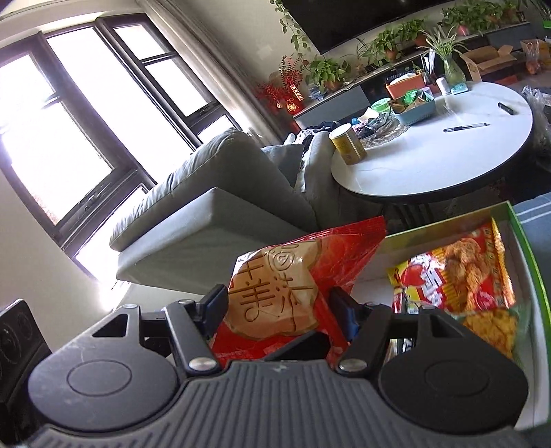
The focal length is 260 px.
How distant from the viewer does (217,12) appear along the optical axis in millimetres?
1739

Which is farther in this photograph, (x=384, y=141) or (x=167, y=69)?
(x=167, y=69)

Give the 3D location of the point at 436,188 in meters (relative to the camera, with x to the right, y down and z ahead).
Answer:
(0.348, -0.089, 0.480)

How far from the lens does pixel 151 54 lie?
1.609 metres

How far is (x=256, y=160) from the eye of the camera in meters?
0.529

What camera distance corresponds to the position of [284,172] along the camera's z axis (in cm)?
72.9

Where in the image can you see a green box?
(530, 255)

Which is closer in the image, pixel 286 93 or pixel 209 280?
pixel 209 280

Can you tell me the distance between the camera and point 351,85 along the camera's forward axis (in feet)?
5.941

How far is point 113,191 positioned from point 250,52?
1805 millimetres

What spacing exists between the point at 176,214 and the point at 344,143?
55.3 centimetres

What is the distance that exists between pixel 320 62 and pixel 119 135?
165.8 centimetres

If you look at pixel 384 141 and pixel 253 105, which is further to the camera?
pixel 253 105

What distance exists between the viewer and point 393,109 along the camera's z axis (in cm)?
76.5

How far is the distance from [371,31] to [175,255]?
7.555 ft

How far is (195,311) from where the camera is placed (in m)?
0.099

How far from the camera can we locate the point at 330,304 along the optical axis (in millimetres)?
120

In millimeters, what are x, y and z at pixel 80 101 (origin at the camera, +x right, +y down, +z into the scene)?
(-1137, -732, 1006)
